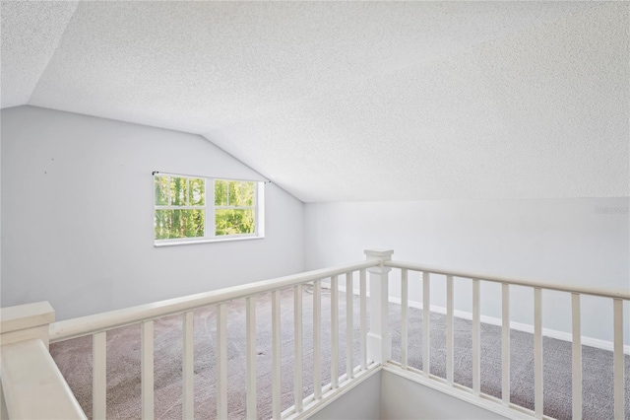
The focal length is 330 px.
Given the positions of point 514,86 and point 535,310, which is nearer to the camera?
point 535,310

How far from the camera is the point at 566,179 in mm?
2777

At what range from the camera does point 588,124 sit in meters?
2.22

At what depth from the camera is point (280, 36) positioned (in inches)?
71.1

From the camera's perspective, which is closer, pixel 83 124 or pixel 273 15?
pixel 273 15

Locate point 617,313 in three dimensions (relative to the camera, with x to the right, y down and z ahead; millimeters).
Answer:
(1384, 470, 1522)

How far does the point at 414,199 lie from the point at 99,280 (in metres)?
3.59

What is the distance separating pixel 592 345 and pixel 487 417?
1.89 meters

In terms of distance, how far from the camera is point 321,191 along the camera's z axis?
4727mm

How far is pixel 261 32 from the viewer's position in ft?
5.75

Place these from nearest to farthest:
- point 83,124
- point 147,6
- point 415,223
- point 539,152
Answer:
point 147,6 < point 539,152 < point 83,124 < point 415,223

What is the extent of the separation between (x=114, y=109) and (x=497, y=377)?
12.9 feet

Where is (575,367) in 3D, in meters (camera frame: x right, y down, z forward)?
(1.22, 0.74, 1.56)

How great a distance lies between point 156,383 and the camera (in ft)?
7.60

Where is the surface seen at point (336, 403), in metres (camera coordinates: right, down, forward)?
(0.12, 1.12, 1.93)

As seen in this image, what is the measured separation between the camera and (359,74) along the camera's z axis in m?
2.36

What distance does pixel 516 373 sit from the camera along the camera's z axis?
97.5 inches

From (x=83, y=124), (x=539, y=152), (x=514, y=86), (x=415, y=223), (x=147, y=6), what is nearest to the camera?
(x=147, y=6)

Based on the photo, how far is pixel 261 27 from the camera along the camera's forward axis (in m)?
1.70

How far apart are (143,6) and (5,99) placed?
6.16 feet

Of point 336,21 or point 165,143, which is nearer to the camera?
point 336,21

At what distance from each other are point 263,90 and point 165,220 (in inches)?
90.2

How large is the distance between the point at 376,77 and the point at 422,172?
129 centimetres
